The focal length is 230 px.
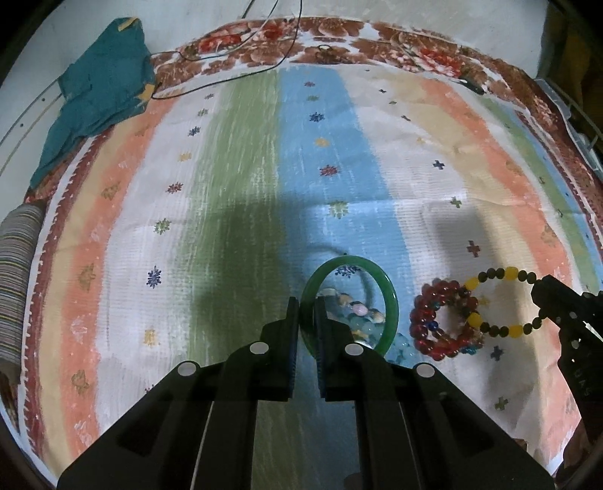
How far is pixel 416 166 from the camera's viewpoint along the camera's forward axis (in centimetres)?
24.9

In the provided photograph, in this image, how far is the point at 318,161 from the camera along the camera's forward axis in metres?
0.26

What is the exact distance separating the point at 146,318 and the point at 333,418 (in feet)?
0.62

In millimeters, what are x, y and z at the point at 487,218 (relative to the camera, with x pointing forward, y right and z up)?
(215, 219, 37)

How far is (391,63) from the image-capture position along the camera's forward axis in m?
0.42

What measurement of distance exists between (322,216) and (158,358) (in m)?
0.21

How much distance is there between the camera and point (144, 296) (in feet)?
0.61

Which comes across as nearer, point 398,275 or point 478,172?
point 398,275

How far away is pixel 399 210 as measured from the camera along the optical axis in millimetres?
223

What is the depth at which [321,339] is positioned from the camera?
86mm

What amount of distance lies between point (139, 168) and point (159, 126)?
0.366 feet

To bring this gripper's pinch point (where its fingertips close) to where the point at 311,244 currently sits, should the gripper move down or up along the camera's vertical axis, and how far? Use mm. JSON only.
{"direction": "up", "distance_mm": 39}

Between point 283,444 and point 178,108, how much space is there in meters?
0.52

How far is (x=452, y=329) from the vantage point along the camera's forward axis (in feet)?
0.56

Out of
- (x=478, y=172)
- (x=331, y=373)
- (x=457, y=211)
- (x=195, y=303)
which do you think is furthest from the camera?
(x=478, y=172)

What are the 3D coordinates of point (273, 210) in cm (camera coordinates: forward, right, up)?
(22.8, -3.2, 3.9)

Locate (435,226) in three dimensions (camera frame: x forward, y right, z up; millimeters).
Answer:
(213, 135, 23)

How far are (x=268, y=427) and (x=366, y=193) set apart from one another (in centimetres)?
23.5

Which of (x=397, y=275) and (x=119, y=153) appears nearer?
(x=397, y=275)

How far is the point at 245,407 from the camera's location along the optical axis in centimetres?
5.1

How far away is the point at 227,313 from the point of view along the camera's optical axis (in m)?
0.18

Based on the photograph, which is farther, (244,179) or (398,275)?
(244,179)

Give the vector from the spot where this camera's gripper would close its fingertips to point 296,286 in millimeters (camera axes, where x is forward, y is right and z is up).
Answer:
(64, -8, 3)

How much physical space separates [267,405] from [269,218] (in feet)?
0.55

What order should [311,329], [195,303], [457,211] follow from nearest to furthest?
1. [311,329]
2. [195,303]
3. [457,211]

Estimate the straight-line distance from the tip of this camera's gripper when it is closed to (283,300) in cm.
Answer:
6.2

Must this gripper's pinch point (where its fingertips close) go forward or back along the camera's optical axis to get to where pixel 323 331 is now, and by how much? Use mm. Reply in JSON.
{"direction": "back", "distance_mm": 40}
